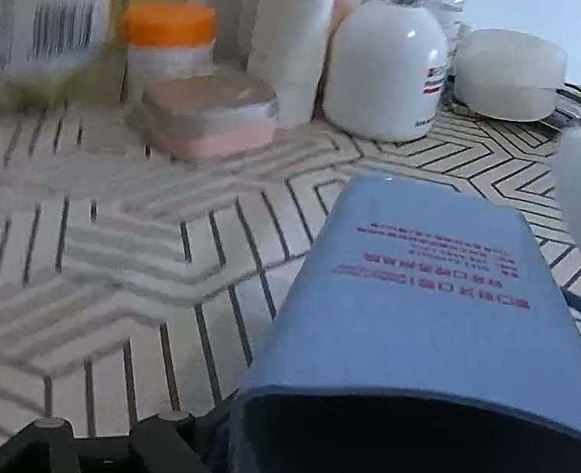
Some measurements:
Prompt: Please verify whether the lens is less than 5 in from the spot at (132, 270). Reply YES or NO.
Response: NO

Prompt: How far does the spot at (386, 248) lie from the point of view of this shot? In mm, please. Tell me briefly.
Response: The spot at (386, 248) has a depth from the camera of 135 mm.

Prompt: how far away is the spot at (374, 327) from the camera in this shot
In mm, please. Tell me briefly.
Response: Measured from the camera, the spot at (374, 327) is 111 mm away.

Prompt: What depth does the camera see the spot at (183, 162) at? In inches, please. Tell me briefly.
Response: The spot at (183, 162) lies at roughly 12.2 in from the camera.

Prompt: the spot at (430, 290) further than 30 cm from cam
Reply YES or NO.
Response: NO

